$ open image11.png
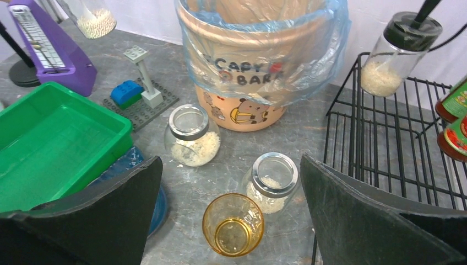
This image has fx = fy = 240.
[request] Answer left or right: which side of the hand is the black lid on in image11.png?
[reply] right
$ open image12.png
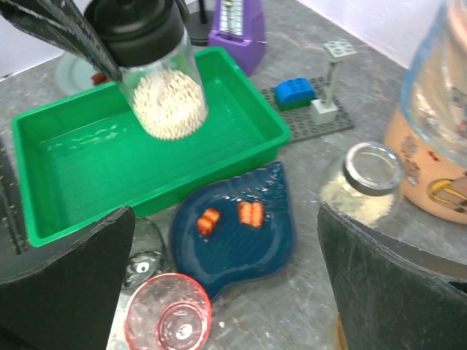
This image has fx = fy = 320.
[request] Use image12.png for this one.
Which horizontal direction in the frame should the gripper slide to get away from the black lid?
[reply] right
